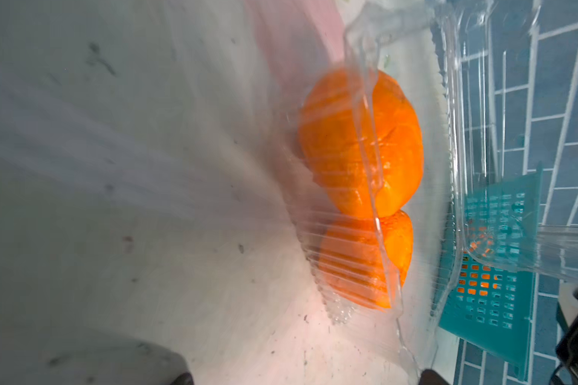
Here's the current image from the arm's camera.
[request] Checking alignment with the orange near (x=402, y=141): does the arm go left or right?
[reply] right
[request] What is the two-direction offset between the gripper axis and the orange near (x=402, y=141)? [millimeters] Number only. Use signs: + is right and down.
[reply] 38, -72
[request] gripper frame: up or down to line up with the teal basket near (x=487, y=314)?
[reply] down
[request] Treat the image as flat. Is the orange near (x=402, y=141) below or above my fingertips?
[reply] Above.
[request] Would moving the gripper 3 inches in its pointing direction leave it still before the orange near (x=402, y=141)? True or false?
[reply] False.
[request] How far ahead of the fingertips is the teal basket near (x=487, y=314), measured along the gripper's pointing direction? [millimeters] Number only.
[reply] 175
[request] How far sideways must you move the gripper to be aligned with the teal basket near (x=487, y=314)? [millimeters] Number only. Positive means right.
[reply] 225
